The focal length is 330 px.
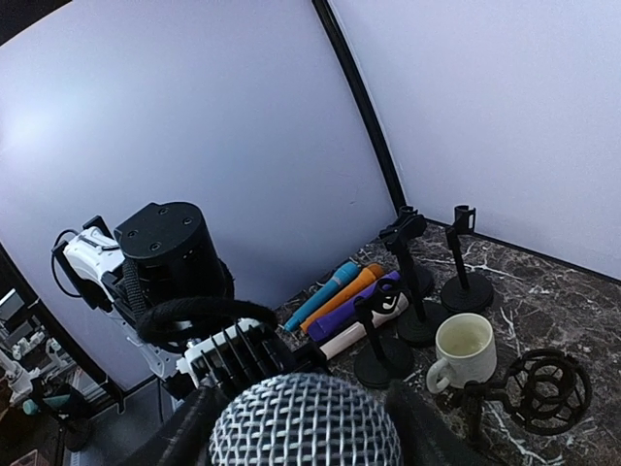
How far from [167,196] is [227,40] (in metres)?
0.41

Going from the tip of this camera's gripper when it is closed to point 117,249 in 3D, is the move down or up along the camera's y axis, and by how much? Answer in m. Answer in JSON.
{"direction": "up", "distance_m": 0.034}

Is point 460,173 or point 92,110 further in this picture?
point 460,173

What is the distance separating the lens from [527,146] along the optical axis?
1.740 feet

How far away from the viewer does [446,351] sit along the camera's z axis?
0.47 m

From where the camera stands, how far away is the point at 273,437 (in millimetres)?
68

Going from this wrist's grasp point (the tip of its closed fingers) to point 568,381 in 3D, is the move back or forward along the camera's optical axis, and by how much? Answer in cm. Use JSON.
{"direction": "forward", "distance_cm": 13.5}

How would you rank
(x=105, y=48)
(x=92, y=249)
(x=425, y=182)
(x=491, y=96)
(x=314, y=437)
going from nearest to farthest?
(x=314, y=437) < (x=92, y=249) < (x=491, y=96) < (x=105, y=48) < (x=425, y=182)

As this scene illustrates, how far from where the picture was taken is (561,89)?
403 millimetres

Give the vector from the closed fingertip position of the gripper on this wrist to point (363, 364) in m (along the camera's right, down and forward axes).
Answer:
(0.114, 0.190, 0.482)

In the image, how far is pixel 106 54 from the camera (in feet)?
1.95

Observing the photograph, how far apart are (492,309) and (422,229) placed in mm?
230

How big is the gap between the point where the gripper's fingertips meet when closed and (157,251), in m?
0.12

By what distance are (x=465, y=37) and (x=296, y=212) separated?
23.44 inches

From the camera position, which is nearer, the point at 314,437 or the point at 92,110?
the point at 314,437

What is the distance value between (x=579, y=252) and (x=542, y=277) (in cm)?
10.3

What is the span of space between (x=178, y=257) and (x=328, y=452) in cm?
14.3

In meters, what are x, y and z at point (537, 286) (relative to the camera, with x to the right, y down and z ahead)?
(0.467, 0.105, 0.540)

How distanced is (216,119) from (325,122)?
29.5cm

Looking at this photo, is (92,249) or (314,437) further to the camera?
(92,249)

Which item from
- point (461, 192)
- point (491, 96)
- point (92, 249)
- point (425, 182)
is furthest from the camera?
point (425, 182)

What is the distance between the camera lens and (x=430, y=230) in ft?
2.86

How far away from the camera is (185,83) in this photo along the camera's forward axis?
27.25 inches

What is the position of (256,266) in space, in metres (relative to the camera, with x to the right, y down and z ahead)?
(-0.119, 0.087, 0.874)

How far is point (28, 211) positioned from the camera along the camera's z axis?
0.59 m

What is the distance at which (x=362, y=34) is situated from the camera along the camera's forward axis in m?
0.74

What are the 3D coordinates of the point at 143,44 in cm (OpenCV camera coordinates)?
(-36.7, -43.8, 62.3)
